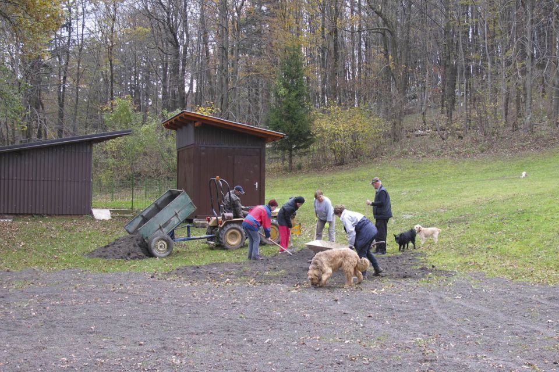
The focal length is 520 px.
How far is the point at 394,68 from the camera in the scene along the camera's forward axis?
38.8m

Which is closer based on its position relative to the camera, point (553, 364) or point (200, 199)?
point (553, 364)

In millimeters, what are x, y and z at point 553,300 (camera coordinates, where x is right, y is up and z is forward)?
(3949, -1658, 7543)

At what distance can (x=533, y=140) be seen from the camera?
31.8 meters

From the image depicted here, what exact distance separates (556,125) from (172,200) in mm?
28274

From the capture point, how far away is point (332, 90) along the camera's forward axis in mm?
40719

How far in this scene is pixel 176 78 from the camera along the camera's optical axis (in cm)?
3853

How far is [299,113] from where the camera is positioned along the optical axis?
1428 inches

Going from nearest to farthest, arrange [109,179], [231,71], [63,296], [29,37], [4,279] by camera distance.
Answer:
[63,296], [4,279], [29,37], [109,179], [231,71]

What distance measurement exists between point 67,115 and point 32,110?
29.4 feet

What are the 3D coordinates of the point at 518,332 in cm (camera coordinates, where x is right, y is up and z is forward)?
(282, -173, 616)

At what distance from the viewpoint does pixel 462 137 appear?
3572 cm

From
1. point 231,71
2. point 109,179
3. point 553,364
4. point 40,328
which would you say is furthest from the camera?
point 231,71

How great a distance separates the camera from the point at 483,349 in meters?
5.57

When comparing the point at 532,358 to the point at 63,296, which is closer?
the point at 532,358

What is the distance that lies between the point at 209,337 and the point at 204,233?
1106 centimetres

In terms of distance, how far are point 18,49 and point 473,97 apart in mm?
30576

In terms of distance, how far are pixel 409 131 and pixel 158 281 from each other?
33.6m

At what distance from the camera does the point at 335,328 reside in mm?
6445

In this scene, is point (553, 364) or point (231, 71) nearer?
point (553, 364)

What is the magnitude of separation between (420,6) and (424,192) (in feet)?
73.9

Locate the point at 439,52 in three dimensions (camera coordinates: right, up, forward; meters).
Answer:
(13.52, 11.35, 44.25)

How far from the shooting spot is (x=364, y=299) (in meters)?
7.98
